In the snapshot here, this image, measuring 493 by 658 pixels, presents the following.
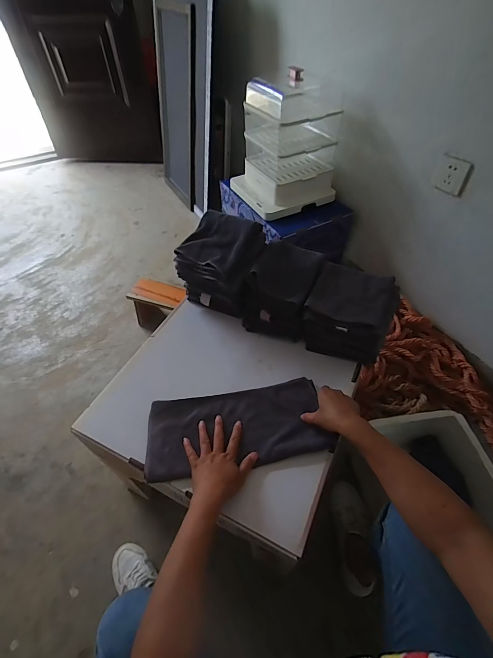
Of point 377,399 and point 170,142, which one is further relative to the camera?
point 170,142

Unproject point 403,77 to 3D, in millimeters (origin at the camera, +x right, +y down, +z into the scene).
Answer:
(523, -837, 1081)

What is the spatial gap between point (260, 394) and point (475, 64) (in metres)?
1.046

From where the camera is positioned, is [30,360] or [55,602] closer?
[55,602]

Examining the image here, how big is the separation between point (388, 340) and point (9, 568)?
126.4 cm

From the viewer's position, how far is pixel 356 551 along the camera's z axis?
2.586ft

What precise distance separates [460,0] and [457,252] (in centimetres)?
69.1

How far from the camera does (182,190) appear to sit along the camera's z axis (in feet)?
7.521

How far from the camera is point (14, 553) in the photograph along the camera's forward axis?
0.855 meters

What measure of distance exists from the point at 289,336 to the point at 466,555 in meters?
0.509

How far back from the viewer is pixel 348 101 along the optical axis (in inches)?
45.62

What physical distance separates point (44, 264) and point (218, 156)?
3.957 feet

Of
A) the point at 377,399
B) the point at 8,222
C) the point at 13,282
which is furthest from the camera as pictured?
the point at 8,222

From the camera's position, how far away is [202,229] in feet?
2.691

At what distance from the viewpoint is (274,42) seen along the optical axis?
1484mm

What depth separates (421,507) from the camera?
42.9 centimetres

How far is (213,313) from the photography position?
0.857m

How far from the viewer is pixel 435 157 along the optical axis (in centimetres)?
101.3

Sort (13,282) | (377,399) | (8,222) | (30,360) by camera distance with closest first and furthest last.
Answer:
(377,399)
(30,360)
(13,282)
(8,222)

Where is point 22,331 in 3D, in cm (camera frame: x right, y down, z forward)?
(-95.8, 1.2, 139.1)

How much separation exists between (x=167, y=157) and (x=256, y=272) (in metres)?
2.000

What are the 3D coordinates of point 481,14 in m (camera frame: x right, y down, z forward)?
(0.597, -0.800, 0.826)

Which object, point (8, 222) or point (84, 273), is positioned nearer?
point (84, 273)
